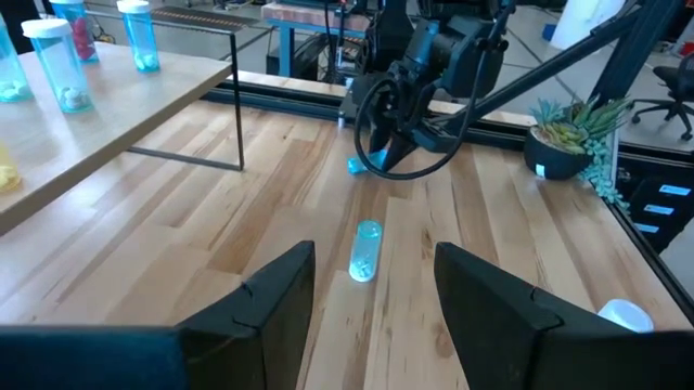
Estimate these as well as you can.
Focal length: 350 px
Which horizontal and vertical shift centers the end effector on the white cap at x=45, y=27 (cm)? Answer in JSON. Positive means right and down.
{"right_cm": -22.0, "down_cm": -8.4}
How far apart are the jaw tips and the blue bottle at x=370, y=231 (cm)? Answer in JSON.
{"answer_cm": 21.1}
